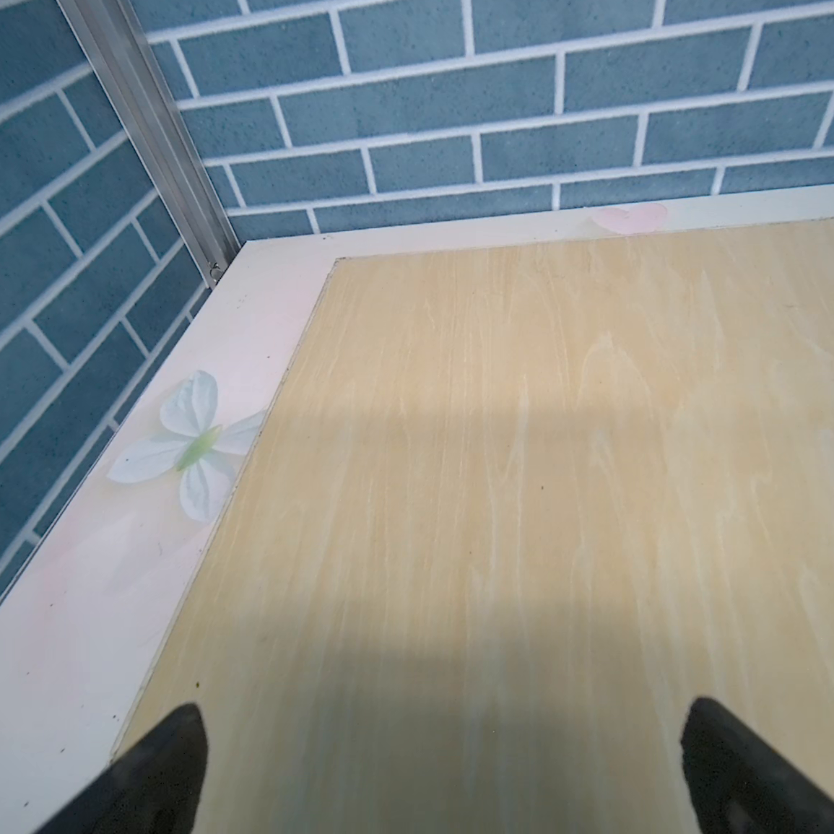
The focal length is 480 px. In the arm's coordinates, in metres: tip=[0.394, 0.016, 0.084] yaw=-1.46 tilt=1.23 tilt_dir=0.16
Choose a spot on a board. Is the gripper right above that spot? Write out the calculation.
Board: pixel (626, 477)
Going straight down, the gripper lands at: (470, 775)
Error right in the picture ≈ 0.067 m
Error up in the picture ≈ 0.092 m
Picture right, in the arm's axes = (cos(yaw), sin(yaw)) = (cos(-1.46), sin(-1.46)) = (0.111, -0.994)
Picture up, in the arm's axes = (-sin(yaw), cos(yaw)) = (0.994, 0.111)
Move = error right × picture right + error up × picture up = 0.067 × (0.111, -0.994) + 0.092 × (0.994, 0.111) = (0.099, -0.056) m
New position = tip + move = (0.394, 0.016) + (0.099, -0.056) = (0.493, -0.040) m
Length of the move = √(0.099² + (-0.056)²) = 0.114 m
Lined up (within 0.02 m)? 0.114 ≥ 0.02, so no
